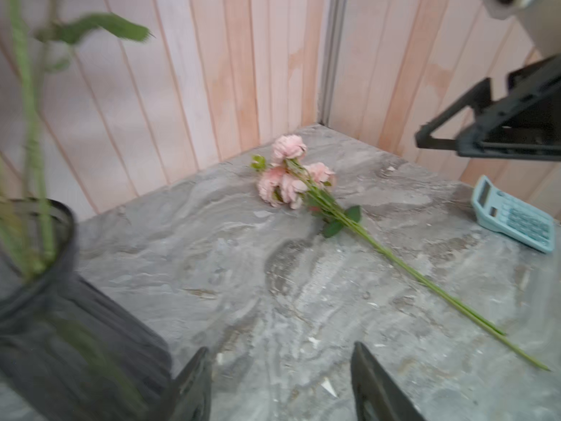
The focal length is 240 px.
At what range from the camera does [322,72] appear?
2.463ft

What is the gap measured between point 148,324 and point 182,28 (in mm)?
466

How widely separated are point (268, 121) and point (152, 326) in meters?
0.542

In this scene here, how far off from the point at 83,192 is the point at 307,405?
475mm

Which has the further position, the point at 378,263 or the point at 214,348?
the point at 378,263

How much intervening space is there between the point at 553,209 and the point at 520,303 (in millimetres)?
329

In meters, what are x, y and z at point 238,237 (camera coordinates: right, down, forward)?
(-0.075, 0.045, 0.433)

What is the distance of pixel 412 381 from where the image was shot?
27.4 centimetres

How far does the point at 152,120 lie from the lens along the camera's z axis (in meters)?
0.471

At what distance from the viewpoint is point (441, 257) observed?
402 mm

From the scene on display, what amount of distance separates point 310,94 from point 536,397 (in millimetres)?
752

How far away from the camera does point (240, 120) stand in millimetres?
618

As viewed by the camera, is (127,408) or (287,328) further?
(287,328)

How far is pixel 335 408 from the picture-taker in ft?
0.837

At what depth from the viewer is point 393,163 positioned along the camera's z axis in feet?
2.014

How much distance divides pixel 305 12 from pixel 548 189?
2.197 feet

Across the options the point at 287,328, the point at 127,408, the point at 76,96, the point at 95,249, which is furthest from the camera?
the point at 95,249

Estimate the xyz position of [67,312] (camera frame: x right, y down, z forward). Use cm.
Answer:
(-14.8, 6.6, 16.7)

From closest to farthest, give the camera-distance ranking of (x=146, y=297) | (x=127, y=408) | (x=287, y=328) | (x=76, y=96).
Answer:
(x=127, y=408)
(x=287, y=328)
(x=146, y=297)
(x=76, y=96)

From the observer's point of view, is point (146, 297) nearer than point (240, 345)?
No

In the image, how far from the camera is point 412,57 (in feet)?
1.964

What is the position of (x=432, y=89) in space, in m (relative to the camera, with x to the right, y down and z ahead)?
(0.371, -0.276, 0.596)

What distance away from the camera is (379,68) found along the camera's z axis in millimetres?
658
